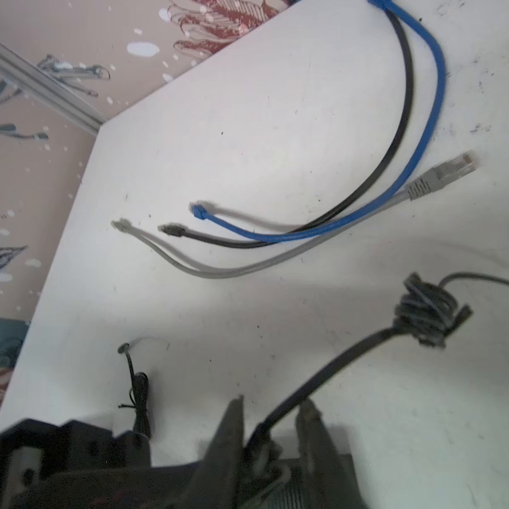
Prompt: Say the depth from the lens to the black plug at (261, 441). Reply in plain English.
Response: That's 95 mm.

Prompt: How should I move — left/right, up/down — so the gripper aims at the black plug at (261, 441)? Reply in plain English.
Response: 2 mm to the left and 9 mm down in the end effector's frame.

